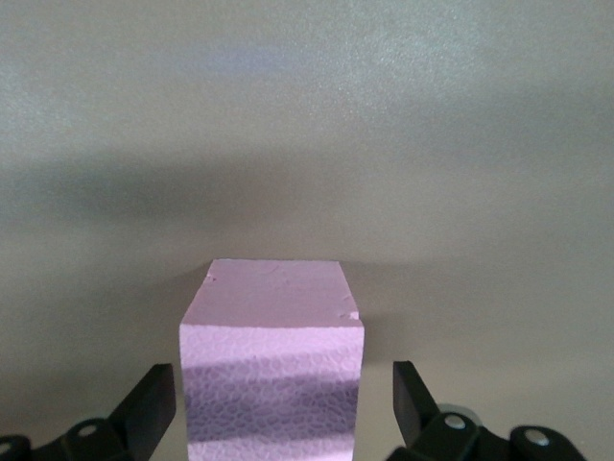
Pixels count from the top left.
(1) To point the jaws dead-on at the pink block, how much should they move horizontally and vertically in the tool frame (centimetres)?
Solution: 0.2cm to the left, 3.2cm up
